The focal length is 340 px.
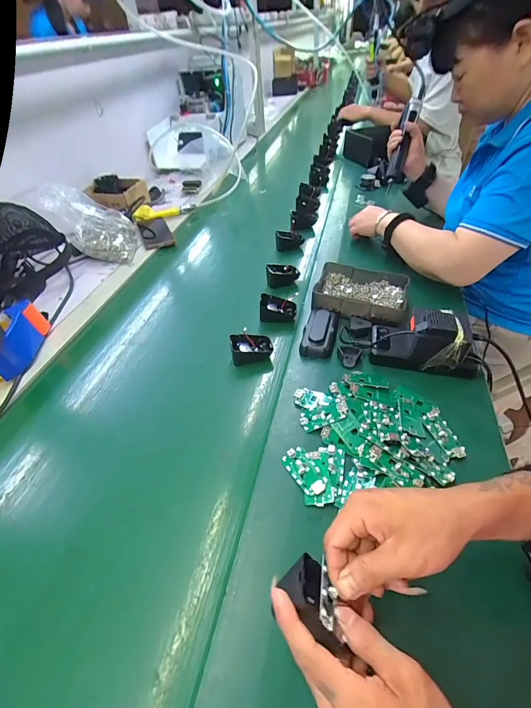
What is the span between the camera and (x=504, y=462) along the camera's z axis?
0.431 meters

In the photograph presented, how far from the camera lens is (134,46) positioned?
4.776 ft

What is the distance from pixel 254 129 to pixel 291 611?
199.5 centimetres

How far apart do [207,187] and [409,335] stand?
3.097ft

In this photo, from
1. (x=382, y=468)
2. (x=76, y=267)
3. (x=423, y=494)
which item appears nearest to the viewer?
(x=423, y=494)

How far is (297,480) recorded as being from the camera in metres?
0.404

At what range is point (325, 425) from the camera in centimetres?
44.8

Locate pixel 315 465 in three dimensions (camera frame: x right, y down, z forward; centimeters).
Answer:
(6.0, 13.4, 41.1)

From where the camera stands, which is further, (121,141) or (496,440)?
(121,141)

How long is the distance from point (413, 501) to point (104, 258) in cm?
83.1

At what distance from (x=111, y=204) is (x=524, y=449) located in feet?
4.707

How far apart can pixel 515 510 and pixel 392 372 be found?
0.905 feet

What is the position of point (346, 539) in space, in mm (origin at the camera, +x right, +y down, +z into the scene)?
(66, 151, 279)

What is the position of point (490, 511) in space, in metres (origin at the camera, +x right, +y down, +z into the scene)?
(0.175, 0.122, 0.267)

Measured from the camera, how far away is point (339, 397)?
47.2 cm

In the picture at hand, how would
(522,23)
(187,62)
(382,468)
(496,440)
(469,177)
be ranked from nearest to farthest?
(382,468)
(496,440)
(522,23)
(469,177)
(187,62)

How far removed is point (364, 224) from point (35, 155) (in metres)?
1.335

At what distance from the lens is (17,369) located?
1.864 ft

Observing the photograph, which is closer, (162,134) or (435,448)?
(435,448)

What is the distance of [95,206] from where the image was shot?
868 mm

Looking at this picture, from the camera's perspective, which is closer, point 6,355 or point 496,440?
point 496,440

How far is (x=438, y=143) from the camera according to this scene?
56.87 inches

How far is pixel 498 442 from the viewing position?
0.449 m
